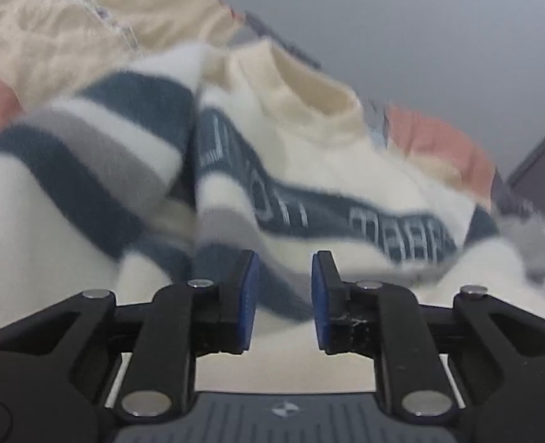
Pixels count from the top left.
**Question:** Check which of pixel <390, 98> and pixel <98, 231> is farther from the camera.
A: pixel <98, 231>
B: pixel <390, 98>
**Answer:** B

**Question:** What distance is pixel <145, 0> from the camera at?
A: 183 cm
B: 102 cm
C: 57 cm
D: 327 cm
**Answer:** C

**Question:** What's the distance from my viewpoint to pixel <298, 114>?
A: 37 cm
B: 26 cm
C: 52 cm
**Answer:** C

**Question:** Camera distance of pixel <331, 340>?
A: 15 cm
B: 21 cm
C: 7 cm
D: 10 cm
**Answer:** D

